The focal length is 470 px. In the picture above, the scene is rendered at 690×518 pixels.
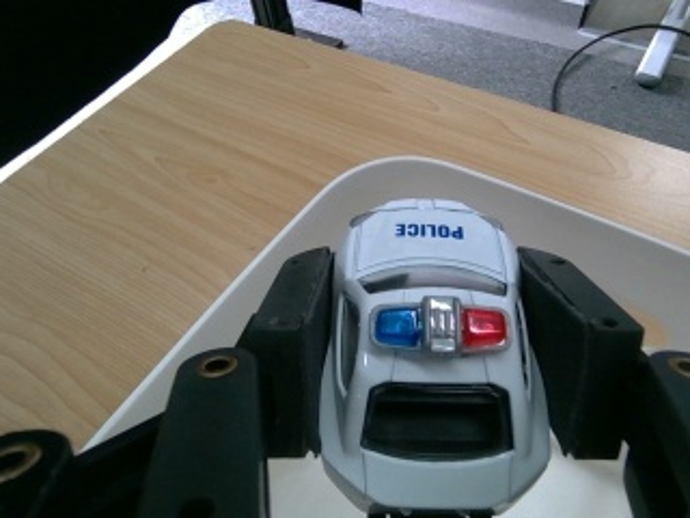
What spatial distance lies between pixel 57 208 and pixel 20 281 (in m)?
0.069

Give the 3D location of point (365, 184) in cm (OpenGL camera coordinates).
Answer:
(0.8, 2.8, -17.9)

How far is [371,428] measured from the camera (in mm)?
80

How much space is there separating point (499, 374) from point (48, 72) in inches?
48.20

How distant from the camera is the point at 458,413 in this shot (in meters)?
0.079

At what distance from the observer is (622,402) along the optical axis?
72 millimetres

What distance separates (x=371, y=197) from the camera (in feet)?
0.604

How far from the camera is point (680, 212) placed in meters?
0.320

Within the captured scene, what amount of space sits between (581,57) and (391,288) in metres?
1.663

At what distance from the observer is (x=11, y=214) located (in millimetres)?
393

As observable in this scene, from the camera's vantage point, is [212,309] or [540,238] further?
[540,238]

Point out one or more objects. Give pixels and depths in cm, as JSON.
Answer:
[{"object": "bin", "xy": [684, 283], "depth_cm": 14.5}, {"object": "police car", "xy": [434, 324], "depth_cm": 8.0}]

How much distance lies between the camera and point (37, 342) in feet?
1.058

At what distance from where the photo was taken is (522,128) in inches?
15.28

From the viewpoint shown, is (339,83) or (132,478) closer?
(132,478)

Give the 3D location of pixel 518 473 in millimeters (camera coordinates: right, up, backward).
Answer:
(29, -36, -76)

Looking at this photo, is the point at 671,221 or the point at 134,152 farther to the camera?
the point at 134,152

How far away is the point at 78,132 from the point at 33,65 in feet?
2.423
